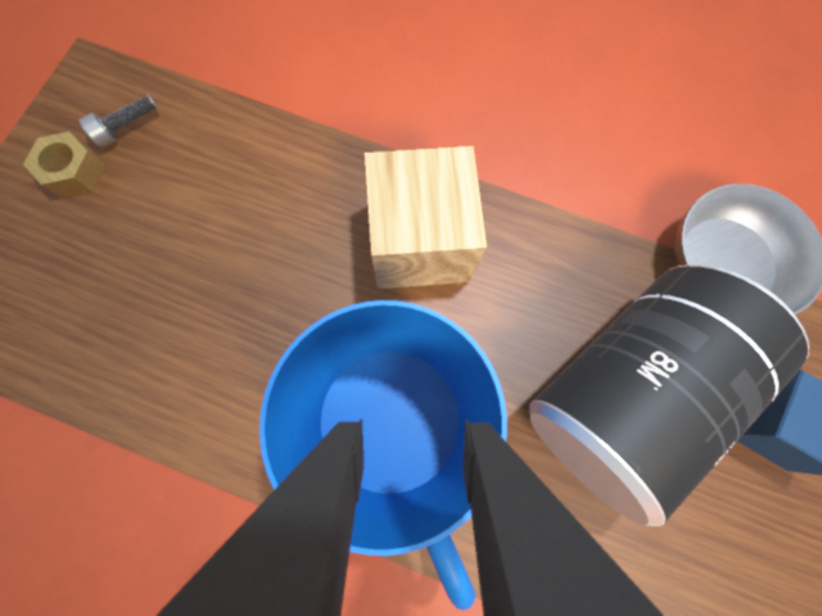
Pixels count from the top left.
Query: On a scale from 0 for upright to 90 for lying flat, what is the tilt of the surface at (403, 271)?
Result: Roughly 0°
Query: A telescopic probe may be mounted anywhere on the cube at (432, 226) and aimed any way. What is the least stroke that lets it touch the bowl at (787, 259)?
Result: Roughly 11.6 centimeters
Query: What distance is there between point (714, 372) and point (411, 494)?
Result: Roughly 15.0 centimeters
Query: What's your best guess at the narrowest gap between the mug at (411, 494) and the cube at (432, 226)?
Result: Roughly 3.3 centimeters
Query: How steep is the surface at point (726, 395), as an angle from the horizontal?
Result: Roughly 15°
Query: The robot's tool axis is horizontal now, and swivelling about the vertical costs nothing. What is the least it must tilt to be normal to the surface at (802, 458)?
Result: Roughly 1°
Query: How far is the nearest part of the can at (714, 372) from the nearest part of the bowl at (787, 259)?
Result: Roughly 0.9 centimeters
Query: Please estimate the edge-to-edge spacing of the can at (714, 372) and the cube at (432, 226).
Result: Roughly 7.0 centimeters
